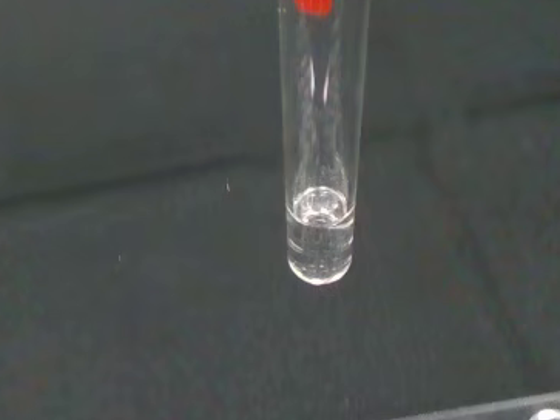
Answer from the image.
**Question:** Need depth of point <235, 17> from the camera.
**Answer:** 55.8 cm.

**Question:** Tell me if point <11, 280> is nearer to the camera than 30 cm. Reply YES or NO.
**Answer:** NO.

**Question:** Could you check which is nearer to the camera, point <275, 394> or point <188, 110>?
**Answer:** Point <275, 394>.

